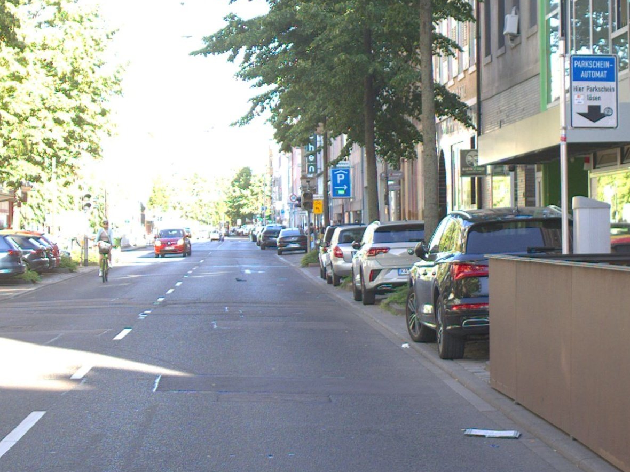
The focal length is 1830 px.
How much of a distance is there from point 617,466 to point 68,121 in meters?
51.0

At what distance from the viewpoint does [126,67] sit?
62140 mm

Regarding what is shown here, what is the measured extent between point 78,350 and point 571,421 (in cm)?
920

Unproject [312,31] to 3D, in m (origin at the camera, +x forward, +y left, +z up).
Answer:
(43.09, 0.06, 4.78)

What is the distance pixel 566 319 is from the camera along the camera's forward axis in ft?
44.6

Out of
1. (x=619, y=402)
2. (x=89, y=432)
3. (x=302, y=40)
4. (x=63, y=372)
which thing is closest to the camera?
(x=619, y=402)

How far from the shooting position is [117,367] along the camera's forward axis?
18.5 metres

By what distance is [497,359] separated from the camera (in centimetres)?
1985

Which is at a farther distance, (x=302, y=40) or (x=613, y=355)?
(x=302, y=40)

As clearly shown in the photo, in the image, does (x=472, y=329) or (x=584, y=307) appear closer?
(x=584, y=307)

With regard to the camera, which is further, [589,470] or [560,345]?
[560,345]

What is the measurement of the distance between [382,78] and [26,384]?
88.7 ft

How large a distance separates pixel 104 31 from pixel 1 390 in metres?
45.3

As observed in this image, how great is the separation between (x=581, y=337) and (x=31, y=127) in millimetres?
39964

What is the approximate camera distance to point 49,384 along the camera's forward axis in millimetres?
16925

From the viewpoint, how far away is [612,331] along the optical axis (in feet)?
38.8

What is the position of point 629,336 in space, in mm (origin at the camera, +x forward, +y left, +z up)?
(11299, -1932, -615)

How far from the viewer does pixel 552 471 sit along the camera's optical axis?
11.6 meters

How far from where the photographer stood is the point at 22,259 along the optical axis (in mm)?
49316

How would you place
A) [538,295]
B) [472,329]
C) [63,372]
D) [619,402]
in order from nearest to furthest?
[619,402], [538,295], [63,372], [472,329]

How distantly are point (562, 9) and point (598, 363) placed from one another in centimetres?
2673

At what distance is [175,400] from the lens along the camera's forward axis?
1523 centimetres

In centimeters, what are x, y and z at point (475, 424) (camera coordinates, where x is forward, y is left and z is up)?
(1400, -122, -143)
